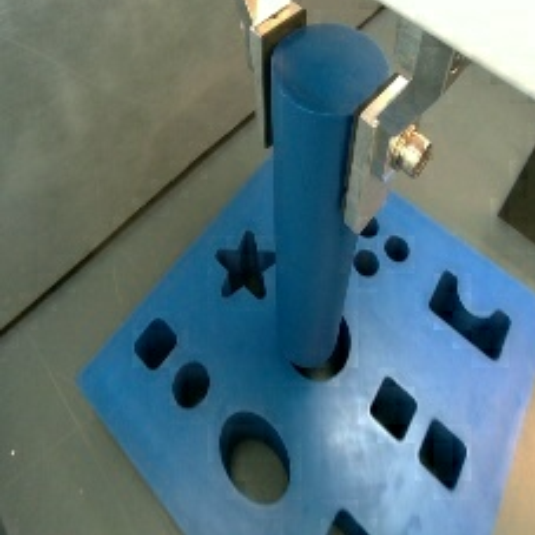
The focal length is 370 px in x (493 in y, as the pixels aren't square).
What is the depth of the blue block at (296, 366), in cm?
22.9
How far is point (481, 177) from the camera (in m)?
0.38
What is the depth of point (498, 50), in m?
0.07
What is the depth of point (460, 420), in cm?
22.0
